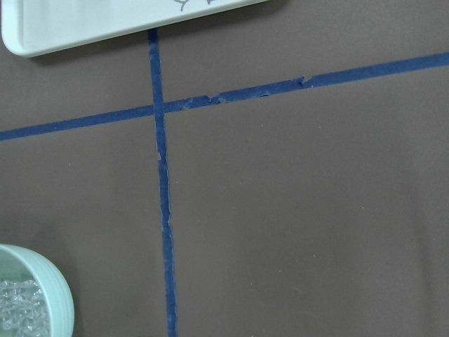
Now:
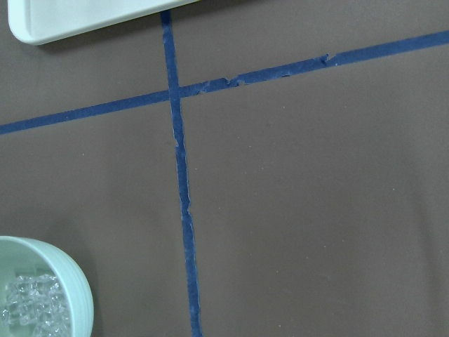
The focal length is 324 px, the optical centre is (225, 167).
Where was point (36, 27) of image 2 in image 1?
[29, 39]
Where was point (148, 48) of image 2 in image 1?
[135, 63]
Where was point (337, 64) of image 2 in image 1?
[312, 86]
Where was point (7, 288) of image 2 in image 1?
out of view
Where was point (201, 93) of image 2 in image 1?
[184, 109]
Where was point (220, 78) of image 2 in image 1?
[202, 95]
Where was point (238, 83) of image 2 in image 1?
[219, 101]
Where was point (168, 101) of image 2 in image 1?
[152, 116]
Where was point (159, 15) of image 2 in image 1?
[147, 32]
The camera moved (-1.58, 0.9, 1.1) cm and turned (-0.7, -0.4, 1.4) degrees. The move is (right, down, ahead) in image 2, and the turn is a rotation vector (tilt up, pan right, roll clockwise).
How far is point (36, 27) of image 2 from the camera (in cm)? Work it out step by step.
Same point in image 1: (29, 39)
Lens distortion: small
Corrected for the turn = (29, 39) rotated by (0.7, 0.4, -1.4) degrees = (28, 40)
Shift in y = 40 - 27 = 13 px
Pixels from centre = 40 - 167 = -127 px
Depth = (focal length * move down - pixels from centre * move ahead) / shift = (324 * 0.9 - (-127) * 1.1) / 13 = (291.6 - (-139.7)) / 13 = 431.3 / 13 = 33.2 cm
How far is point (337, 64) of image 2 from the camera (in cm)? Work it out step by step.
Same point in image 1: (312, 86)
Lens distortion: small
Corrected for the turn = (312, 86) rotated by (0.7, 0.4, -1.4) degrees = (313, 79)
Shift in x = 313 - 337 = -24 px
Pixels from centre = 313 - 225 = 88 px
Depth = (focal length * move right - pixels from centre * move ahead) / shift = (324 * (-1.58) - 88 * 1.1) / (-24) = (-511.92 - 96.8) / (-24) = -608.72 / (-24) = 25.4 cm
